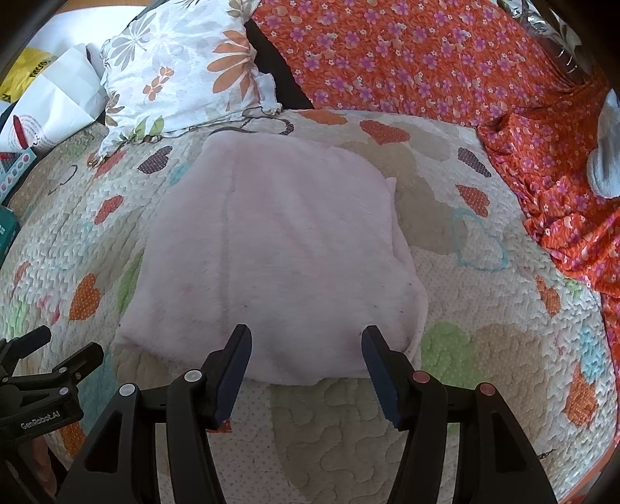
(1) depth of the surface at <376, 369>
[A] 2.4 in
[B] 3.5 in
[C] 1.6 in
Solution: [B]
(2) depth of the surface at <353, 190>
[A] 13.5 in
[B] 7.7 in
[C] 4.4 in
[D] 23.5 in
Solution: [B]
(3) depth of the surface at <207, 170>
[A] 20.1 in
[B] 12.2 in
[C] 4.5 in
[D] 7.4 in
Solution: [D]
(4) depth of the surface at <495, 346>
[A] 9.3 in
[B] 6.1 in
Solution: [B]
(5) depth of the surface at <247, 73>
[A] 20.4 in
[B] 8.1 in
[C] 5.1 in
[D] 12.8 in
Solution: [D]
